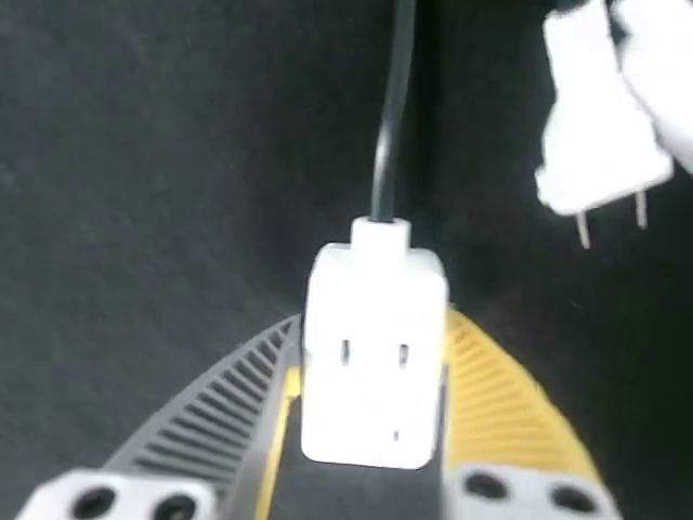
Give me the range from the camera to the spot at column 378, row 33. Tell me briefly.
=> The spot at column 378, row 33 is at a depth of 105 mm.
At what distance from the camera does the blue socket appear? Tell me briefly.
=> I don't see any blue socket in this image.
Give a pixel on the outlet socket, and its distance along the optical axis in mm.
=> column 374, row 359, 103 mm
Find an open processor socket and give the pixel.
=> There isn't an open processor socket in this view.
